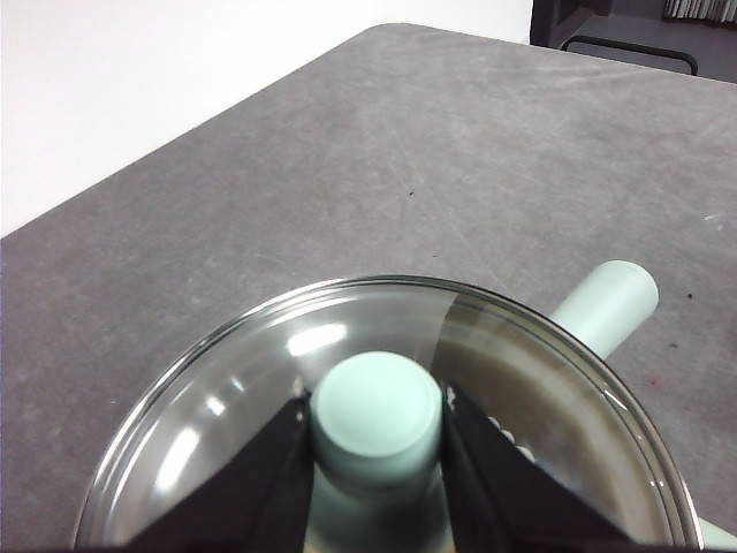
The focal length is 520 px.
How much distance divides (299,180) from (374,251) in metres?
0.133

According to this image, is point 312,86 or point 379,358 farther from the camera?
point 312,86

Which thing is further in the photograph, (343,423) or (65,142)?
(65,142)

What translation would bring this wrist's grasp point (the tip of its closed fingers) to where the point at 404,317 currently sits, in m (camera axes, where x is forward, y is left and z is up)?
(0.068, -0.009, 0.015)

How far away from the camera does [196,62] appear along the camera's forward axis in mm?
581

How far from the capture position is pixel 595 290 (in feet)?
0.753

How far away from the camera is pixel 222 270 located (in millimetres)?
432

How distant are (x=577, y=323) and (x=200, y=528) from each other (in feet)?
0.590

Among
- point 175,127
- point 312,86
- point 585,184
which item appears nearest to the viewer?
point 585,184

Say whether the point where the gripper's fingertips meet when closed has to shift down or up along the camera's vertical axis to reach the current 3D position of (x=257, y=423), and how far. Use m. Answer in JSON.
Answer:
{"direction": "down", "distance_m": 0.021}

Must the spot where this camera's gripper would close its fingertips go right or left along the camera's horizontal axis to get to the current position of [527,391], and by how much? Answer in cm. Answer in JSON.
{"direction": "right", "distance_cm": 5.0}

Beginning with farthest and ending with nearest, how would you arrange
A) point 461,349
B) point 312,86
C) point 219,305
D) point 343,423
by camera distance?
point 312,86 → point 219,305 → point 461,349 → point 343,423

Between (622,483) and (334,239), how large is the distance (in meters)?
0.331

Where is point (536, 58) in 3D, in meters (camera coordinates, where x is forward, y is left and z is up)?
(0.682, -0.206, 0.284)

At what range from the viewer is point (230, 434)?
0.175 metres

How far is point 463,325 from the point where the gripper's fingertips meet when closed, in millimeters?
73

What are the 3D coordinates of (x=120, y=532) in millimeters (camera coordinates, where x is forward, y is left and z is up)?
(147, 72, -71)

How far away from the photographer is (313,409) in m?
0.109

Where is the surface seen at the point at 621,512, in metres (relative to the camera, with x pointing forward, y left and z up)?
(0.150, -0.070, -0.067)

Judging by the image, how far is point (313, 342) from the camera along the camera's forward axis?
0.187 metres

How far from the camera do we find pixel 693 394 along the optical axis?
0.326 metres

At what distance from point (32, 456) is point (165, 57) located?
0.410m

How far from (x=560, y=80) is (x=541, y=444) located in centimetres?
57.3

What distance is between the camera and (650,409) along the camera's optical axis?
1.052ft

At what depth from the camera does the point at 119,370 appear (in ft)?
1.192

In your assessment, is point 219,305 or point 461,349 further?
point 219,305

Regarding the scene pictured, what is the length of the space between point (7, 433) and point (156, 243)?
18.6cm
